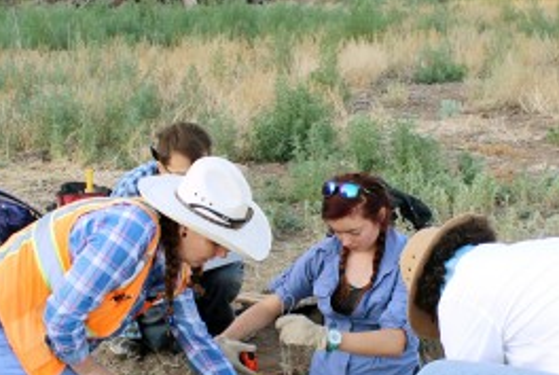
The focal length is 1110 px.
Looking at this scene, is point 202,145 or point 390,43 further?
point 390,43

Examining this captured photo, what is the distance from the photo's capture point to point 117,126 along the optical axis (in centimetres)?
857

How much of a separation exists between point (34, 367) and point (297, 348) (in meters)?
1.82

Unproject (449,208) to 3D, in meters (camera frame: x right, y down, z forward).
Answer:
(1.08, 0.13, 6.96)

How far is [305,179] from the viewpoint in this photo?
23.3ft

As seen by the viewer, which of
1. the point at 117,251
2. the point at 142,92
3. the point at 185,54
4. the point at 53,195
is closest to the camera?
the point at 117,251

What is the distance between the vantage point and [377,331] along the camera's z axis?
4.26 metres

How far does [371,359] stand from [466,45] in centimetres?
836

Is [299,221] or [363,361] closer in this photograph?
[363,361]

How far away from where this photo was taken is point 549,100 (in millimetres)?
9751

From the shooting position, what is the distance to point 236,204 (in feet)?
12.2

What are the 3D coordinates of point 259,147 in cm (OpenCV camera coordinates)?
(-14, -29, 827)

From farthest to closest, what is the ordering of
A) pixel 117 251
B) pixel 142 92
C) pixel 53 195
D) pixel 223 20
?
pixel 223 20 → pixel 142 92 → pixel 53 195 → pixel 117 251

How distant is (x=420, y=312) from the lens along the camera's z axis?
3221mm

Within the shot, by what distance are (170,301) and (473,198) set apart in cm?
333

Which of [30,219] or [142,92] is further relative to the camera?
[142,92]

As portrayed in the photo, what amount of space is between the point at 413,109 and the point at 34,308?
258 inches

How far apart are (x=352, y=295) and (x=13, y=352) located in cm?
128

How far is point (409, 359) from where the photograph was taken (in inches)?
174

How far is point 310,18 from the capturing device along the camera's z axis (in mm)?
14962

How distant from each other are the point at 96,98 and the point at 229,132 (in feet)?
4.42

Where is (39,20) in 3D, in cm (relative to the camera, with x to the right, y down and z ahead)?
(-290, -202, 1394)

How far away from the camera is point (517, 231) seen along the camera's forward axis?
6417 mm
